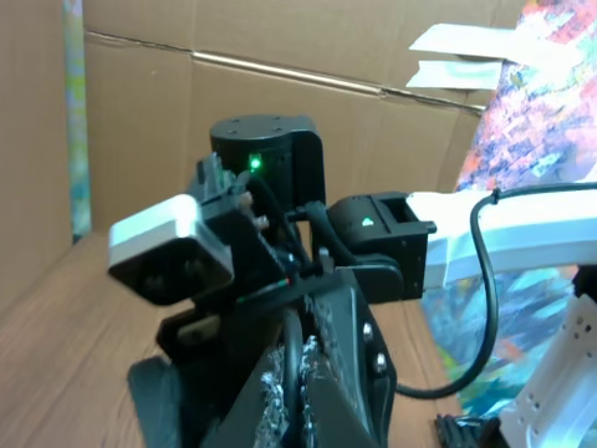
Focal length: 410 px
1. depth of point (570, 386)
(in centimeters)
About 38.2 centimeters.
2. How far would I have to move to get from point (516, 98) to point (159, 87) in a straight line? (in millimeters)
About 745 millimeters.
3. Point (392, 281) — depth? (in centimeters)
About 26.4 centimeters.
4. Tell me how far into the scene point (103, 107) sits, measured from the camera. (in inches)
About 33.0 inches.
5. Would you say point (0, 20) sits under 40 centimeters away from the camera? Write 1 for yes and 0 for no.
0
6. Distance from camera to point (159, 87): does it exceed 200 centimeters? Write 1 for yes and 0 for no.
0
